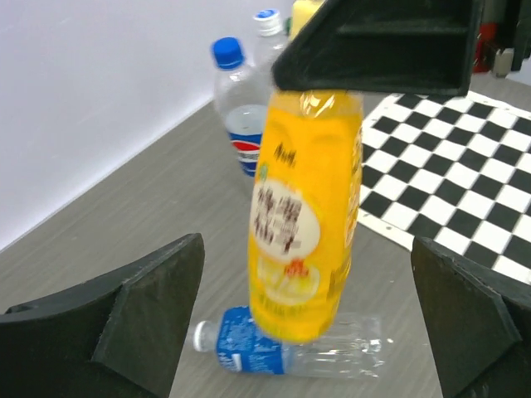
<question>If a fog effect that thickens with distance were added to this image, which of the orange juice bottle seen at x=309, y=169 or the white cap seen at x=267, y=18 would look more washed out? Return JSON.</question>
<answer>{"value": "the white cap"}</answer>
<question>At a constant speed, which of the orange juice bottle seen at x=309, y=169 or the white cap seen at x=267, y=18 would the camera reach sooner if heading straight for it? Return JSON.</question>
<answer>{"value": "the orange juice bottle"}</answer>
